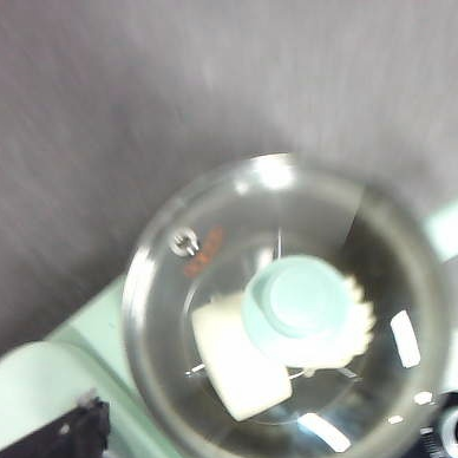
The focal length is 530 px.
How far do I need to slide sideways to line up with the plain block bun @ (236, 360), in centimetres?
Left by 3.5 centimetres

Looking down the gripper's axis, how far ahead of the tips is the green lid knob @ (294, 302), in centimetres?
9.0 centimetres

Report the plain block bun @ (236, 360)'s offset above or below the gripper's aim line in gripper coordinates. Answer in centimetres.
Down by 5.6 centimetres

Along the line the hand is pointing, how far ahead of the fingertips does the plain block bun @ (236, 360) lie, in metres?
0.128 metres

